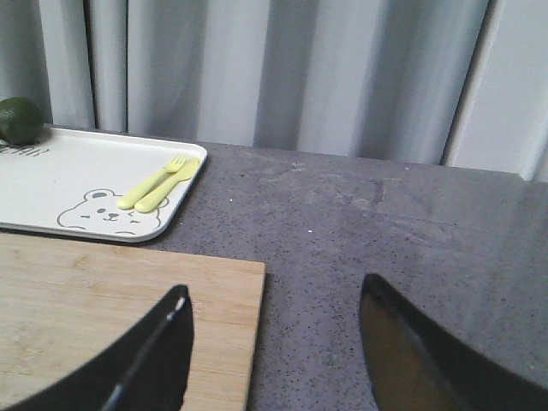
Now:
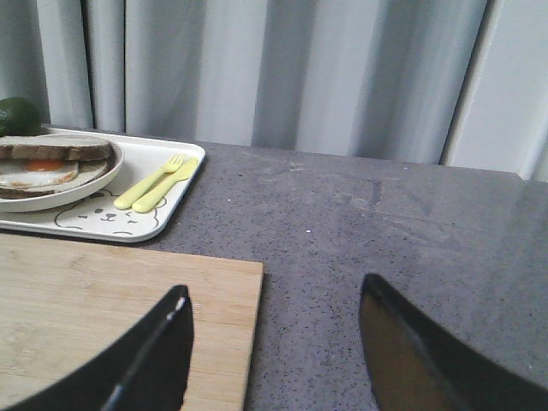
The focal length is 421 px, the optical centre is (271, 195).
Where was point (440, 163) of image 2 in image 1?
[441, 163]
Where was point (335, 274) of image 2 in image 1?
[337, 274]
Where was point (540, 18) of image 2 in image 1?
[542, 19]
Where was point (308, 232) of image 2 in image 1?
[310, 232]
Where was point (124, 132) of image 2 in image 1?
[126, 132]
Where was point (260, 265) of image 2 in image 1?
[262, 264]
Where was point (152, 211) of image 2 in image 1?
[155, 211]
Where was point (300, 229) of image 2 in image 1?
[301, 229]
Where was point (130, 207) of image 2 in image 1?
[132, 207]
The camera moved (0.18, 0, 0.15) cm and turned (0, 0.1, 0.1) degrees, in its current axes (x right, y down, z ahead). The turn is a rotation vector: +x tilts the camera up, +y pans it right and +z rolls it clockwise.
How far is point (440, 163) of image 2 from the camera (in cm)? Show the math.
In image 1: (441, 163)
Lens distortion: small
With the camera's turn undone = (441, 163) rotated by (0, -0.1, -0.1) degrees = (440, 163)
Parallax in x = 440 - 440 = 0 px, too small to triangulate
Depth by eye ≈ 73.0 cm
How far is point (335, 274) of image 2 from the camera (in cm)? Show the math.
In image 1: (337, 274)
Lens distortion: small
With the camera's turn undone = (337, 274) rotated by (0, -0.1, -0.1) degrees = (336, 274)
Parallax in x = 336 - 335 = 1 px, too small to triangulate
Depth by eye ≈ 43.7 cm
